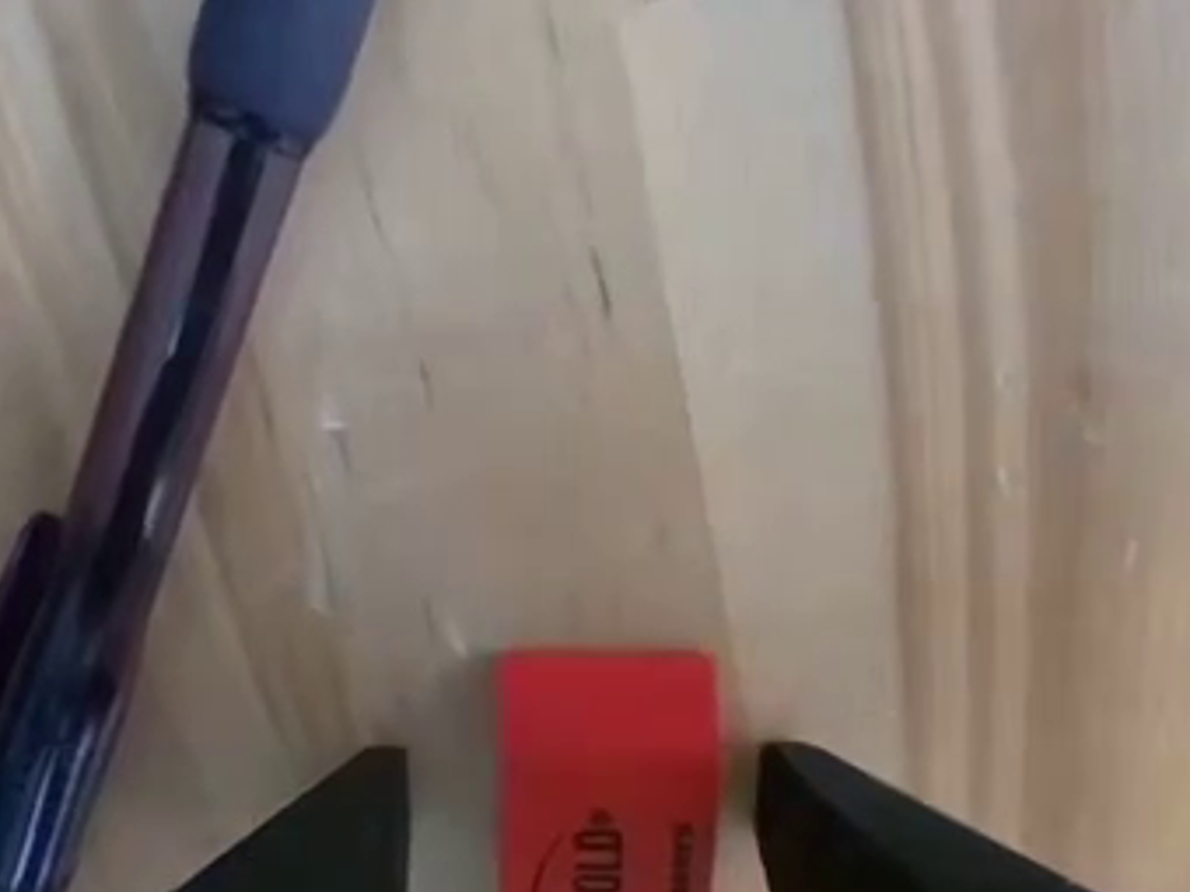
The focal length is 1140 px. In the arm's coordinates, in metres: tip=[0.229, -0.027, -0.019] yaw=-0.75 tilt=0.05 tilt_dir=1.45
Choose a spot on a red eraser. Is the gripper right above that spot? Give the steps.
Red eraser: at (610, 746)
Going straight down, the gripper lands at: (608, 791)
Gap right in the image ≈ 0.000 m
Gap up in the image ≈ 0.008 m
Image right, in the arm's axes = (cos(yaw), sin(yaw)) = (cos(-0.75), sin(-0.75)) = (0.732, -0.682)
Image up, in the arm's axes = (-sin(yaw), cos(yaw)) = (0.682, 0.732)
Move = gap right × image right + gap up × image up = 0.000 × (0.732, -0.682) + 0.008 × (0.682, 0.732) = (0.005, 0.006) m
Goal = tip + move = (0.229, -0.027) + (0.005, 0.006) = (0.234, -0.021) m
Length of the move = √(0.005² + 0.006²) = 0.008 m
Lined up (within 0.02 m)? 0.008 < 0.02, so yes
